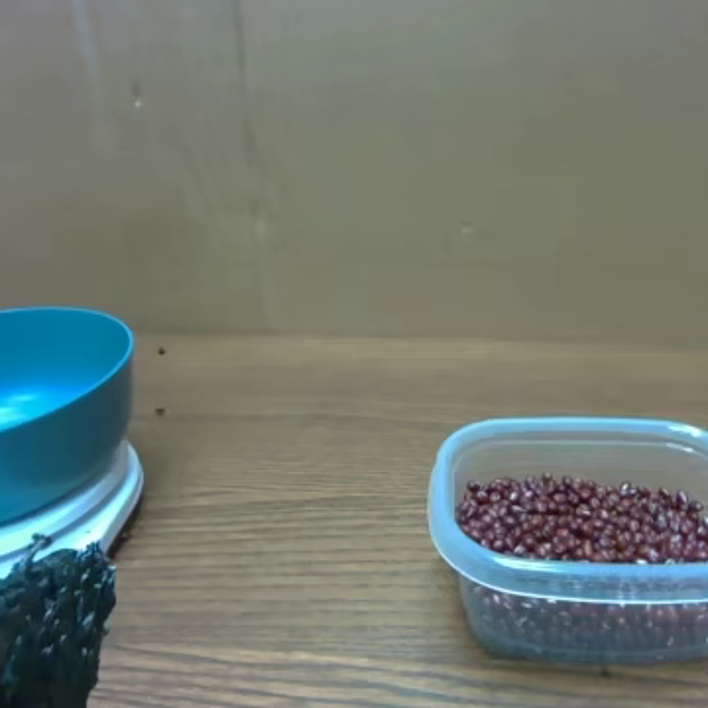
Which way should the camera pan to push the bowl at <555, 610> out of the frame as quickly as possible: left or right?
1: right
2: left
2
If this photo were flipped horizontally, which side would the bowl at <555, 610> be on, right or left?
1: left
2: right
1
